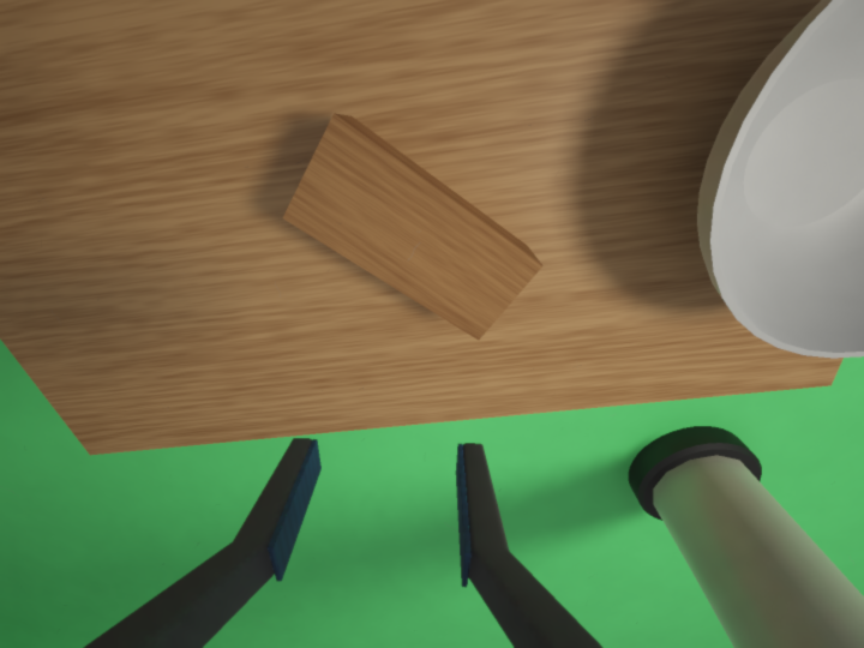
> Is pixel <321, 29> sitting left or right of the fingertips?
(A) left
(B) right
(A) left
> Is my end effector aligned on the block inside 4.2 cm?
(A) No
(B) Yes
(B) Yes
> Estimate how far pixel <274, 580> sits to the left or right of the gripper tips.
(A) 15.4 cm right
(B) 15.4 cm left
(B) 15.4 cm left
> Are the gripper fingertips closer than 20 cm to pixel <54, 402>?
(A) Yes
(B) No
(B) No
> If the hand keeps moving straight where it points, how far until the fingertips are level with the block?
(A) 54.5 cm
(B) 11.2 cm
(C) 19.0 cm
(D) 32.2 cm
(B) 11.2 cm
> From the wrist camera's point of view, how high or low is pixel <274, 580> relative to the gripper's aim?
(A) 33.8 cm up
(B) 33.8 cm down
(B) 33.8 cm down
> How much up or down, in end-effector terms, separates the jaws' aim from pixel <321, 29>?
(A) 11.5 cm down
(B) 11.5 cm up
(B) 11.5 cm up
